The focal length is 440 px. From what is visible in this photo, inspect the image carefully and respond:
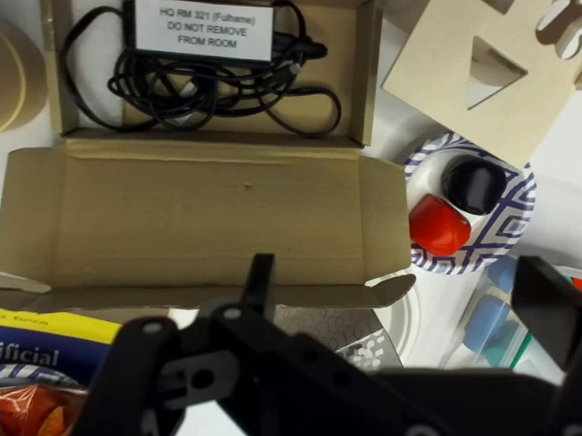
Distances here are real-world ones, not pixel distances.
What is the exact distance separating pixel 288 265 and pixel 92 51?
0.792 ft

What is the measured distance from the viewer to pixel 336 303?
0.322 m

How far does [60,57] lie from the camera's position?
35.5 cm

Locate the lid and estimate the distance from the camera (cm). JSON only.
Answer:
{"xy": [438, 67], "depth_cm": 29.4}

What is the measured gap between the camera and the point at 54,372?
42.2 cm

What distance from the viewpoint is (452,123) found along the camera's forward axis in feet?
1.007

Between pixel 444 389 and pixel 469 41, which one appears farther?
pixel 469 41

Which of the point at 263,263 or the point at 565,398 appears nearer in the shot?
the point at 565,398

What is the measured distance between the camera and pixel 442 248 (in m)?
0.423

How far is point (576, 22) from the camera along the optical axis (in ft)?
0.957

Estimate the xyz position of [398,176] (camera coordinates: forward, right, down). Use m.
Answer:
(0.382, 0.093, -0.036)

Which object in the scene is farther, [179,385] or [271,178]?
[271,178]

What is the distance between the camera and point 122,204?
36.2 centimetres

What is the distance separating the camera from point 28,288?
0.380 m

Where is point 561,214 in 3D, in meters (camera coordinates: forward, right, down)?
(0.482, 0.300, -0.004)

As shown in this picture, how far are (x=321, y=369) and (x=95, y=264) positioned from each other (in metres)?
0.306

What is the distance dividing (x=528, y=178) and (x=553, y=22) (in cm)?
16.2

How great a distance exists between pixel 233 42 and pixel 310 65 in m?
0.084
